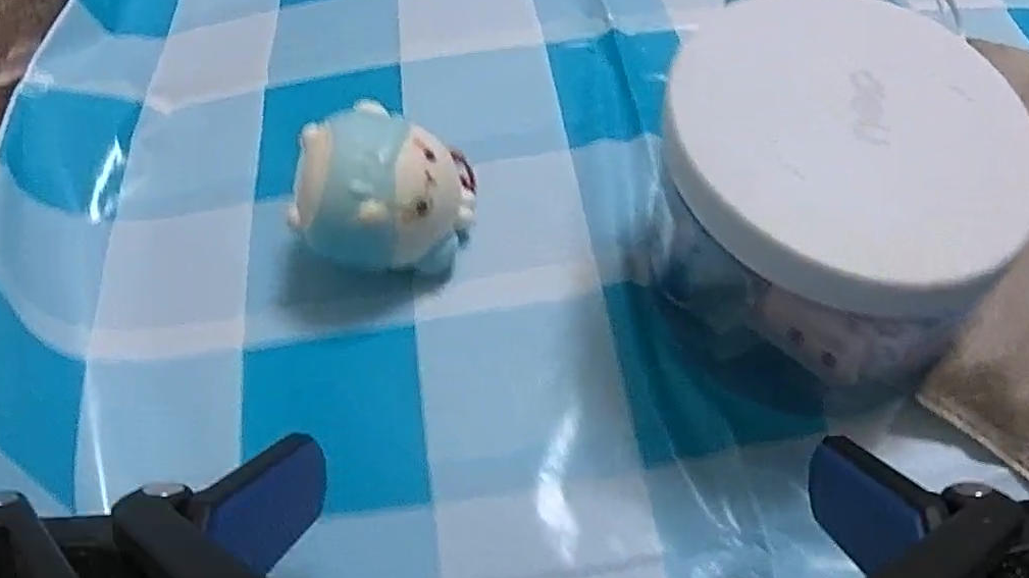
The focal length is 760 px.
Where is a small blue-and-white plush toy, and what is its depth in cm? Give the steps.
Pixel: (380, 197)
Opposite edges: (373, 270), (395, 116)
Span in pixels = sqrt((395 - 373)^2 + (270 - 116)^2) = 156 px
True span: about 4.4 cm
Depth = focal length * true span / span in pixels = 760 * 4.4 / 156 = 21.4 cm
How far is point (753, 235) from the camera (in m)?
0.153
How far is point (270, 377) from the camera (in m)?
0.211
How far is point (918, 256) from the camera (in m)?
0.147
